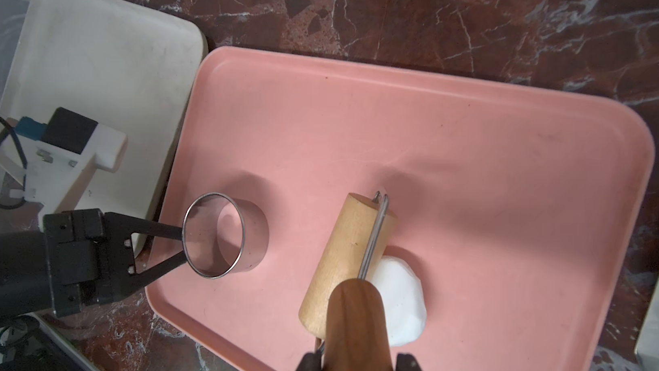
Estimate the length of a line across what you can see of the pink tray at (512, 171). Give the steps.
True span ~ 38.1 cm
Opposite edges: (170, 179), (612, 292)
Span in the image = sqrt((612 - 170)**2 + (292 - 179)**2) = 456 px
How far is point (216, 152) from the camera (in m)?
0.285
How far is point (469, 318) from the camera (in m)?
0.197
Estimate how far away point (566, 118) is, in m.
0.184
